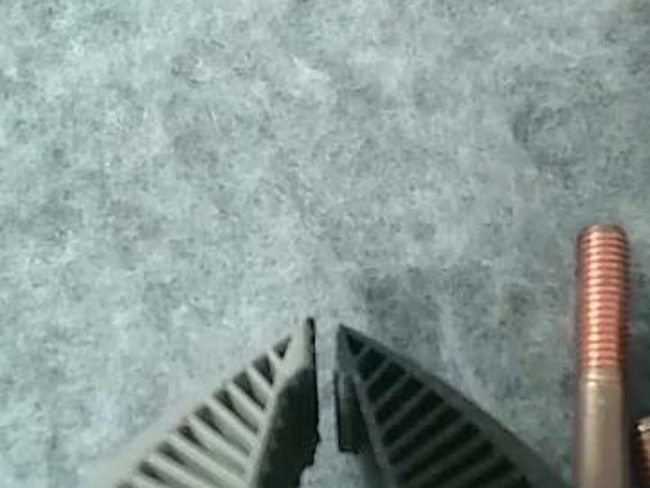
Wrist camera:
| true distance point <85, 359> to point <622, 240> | 9.9 cm |
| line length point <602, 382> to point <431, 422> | 4.1 cm |
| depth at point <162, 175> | 15.8 cm |
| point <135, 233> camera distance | 15.7 cm |
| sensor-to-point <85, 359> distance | 15.3 cm |
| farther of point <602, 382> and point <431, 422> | point <602, 382> |
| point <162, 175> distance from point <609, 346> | 8.8 cm |
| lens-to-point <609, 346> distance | 13.2 cm |
